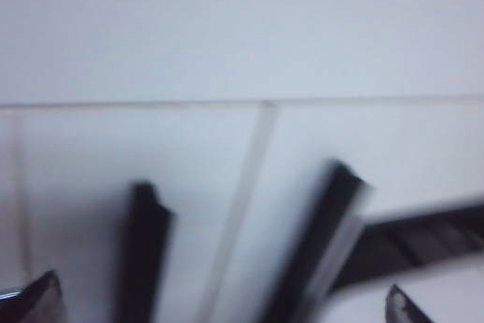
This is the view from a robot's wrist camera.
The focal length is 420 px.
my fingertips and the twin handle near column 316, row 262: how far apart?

8.7 cm

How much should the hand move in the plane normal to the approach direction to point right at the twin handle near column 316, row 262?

3.1 cm to the right, 5.5 cm down

